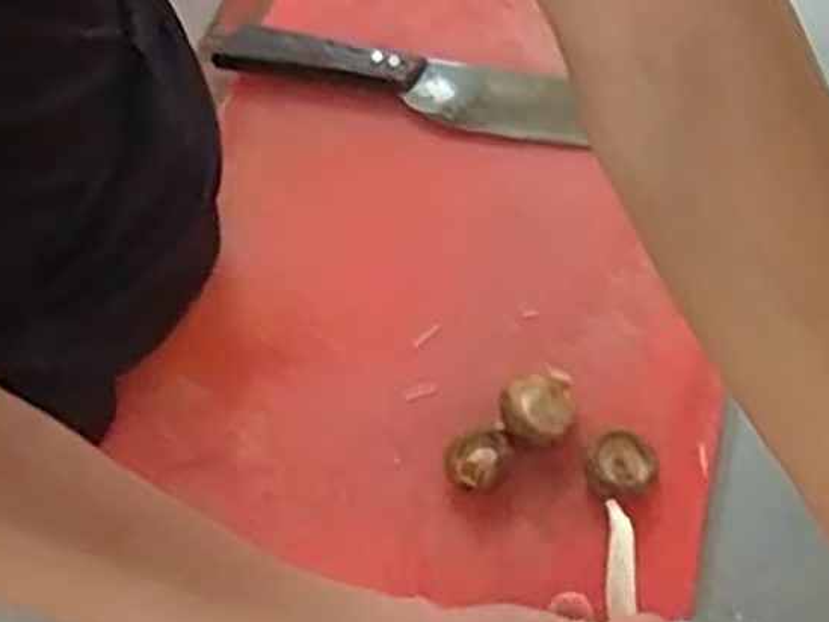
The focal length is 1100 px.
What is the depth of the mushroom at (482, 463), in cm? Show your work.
Opposite edges: (443, 456), (512, 456)
Real span ≈ 3.6 cm
Span in the image = 512 - 443 = 69 px
Distance from the camera = focal length * real span / span in the image = 1100 * 3.6 / 69 = 57.4 cm
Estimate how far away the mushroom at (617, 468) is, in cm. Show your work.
Opposite edges: (585, 464), (658, 464)
Real span ≈ 3.8 cm
Span in the image = 658 - 585 = 73 px
Distance from the camera = focal length * real span / span in the image = 1100 * 3.8 / 73 = 57.3 cm
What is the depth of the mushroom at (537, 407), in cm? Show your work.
Opposite edges: (543, 368), (543, 446)
Real span ≈ 4.2 cm
Span in the image = 446 - 368 = 78 px
Distance from the camera = focal length * real span / span in the image = 1100 * 4.2 / 78 = 59.2 cm
